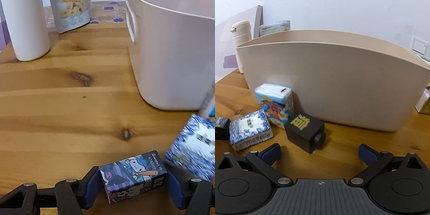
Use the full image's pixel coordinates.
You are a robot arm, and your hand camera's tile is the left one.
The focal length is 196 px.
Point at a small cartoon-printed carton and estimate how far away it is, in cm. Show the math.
Position in the image: (133, 179)
Edges: (104, 185), (165, 167)
Size in the image = sqrt((165 - 104)**2 + (185 - 167)**2) = 64 px
Physical size ~ 4.7 cm
Distance from the camera = focal length * physical size / size in the image = 196 * 4.7 / 64 = 14.4 cm
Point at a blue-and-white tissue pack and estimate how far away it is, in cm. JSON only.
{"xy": [197, 151], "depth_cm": 16.4}
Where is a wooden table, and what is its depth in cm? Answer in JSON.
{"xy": [43, 115], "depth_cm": 20.9}
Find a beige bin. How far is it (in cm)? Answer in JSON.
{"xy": [213, 58], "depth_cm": 14.9}
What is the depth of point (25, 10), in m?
0.214
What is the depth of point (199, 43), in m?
0.138
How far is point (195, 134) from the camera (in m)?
0.175
